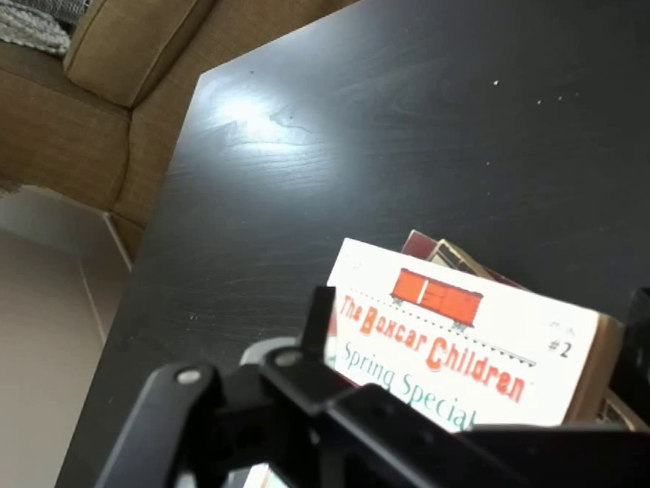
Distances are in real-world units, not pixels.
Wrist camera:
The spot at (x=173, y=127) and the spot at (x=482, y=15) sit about 0.977 m from each other.
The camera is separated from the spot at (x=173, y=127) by 1.176 m.
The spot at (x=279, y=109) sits 0.437 m from the camera.
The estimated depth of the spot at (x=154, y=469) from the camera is 0.087 m.
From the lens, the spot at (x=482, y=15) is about 0.294 m away.
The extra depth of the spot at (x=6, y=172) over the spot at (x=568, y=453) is 1.065 m.
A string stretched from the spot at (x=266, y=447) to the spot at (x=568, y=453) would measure 0.062 m.
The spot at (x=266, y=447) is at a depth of 0.117 m.
